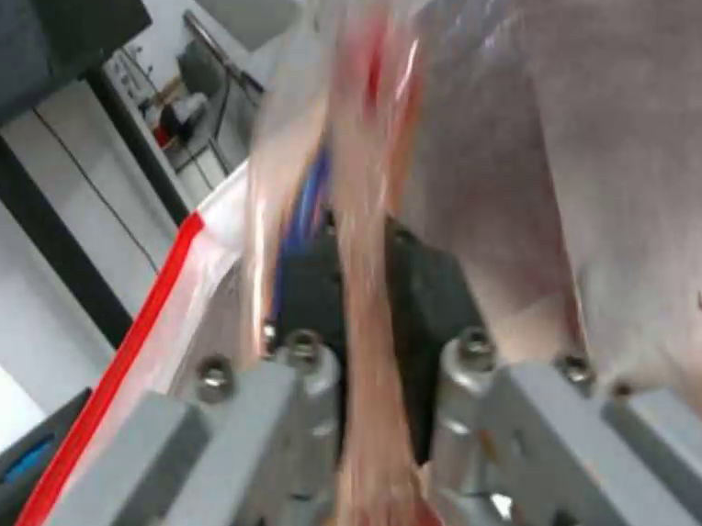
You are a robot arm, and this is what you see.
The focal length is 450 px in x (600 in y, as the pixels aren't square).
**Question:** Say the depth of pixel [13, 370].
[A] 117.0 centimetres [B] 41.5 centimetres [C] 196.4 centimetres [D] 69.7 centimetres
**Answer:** [D]

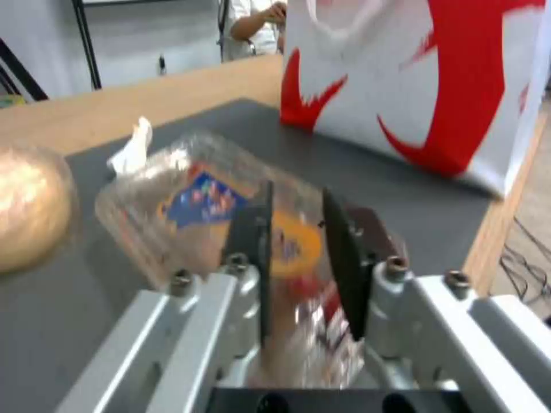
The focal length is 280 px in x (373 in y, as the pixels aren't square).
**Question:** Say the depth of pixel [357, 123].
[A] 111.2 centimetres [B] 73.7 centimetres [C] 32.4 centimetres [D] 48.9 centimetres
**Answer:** [C]

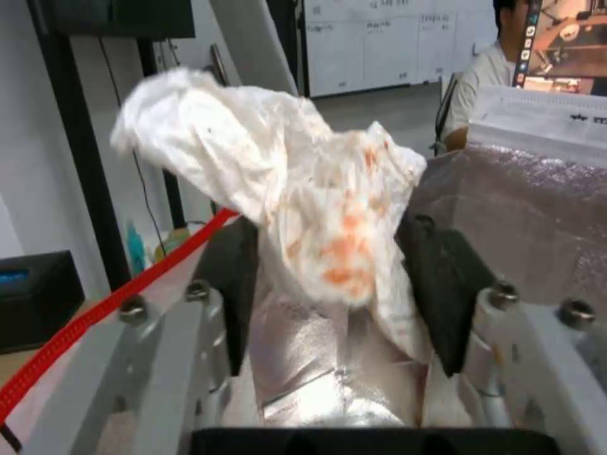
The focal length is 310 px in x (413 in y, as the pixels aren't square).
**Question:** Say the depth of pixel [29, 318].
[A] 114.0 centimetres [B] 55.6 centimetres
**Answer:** [B]

